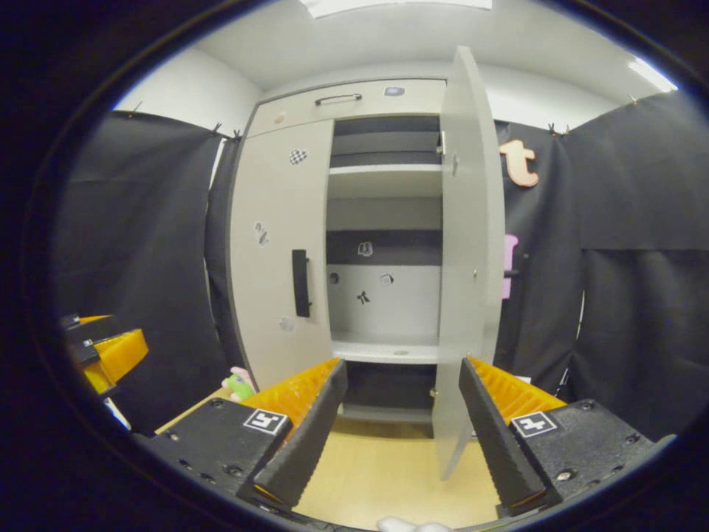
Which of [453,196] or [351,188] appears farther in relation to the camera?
[351,188]

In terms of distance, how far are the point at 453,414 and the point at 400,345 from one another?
1.131 ft

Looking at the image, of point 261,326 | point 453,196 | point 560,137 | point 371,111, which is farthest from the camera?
point 560,137

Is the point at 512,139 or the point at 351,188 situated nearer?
the point at 351,188

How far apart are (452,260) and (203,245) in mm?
1149

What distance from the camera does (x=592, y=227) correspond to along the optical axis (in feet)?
2.035

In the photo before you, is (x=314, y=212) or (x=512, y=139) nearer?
(x=314, y=212)

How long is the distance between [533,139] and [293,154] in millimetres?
1138

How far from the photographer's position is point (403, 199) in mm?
718

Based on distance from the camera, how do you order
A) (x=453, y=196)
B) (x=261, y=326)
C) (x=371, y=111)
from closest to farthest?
(x=453, y=196)
(x=371, y=111)
(x=261, y=326)

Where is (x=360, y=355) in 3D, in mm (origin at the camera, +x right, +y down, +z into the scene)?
(8, 234, 518)

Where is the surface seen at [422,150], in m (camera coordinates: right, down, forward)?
(0.199, -0.428, 0.660)

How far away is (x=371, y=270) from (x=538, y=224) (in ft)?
2.498

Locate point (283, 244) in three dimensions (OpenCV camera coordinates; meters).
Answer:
(-0.149, -0.049, 0.480)

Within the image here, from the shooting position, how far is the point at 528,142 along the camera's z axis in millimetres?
777

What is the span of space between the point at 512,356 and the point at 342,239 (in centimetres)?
94.4

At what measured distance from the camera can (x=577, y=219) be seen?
70.7cm

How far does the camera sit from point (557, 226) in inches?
29.57

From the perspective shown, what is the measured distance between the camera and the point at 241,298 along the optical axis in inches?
20.57

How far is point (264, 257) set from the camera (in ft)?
1.623

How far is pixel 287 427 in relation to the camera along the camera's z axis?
2.68 inches

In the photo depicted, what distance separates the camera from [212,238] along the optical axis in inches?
41.47

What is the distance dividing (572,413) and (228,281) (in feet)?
2.042
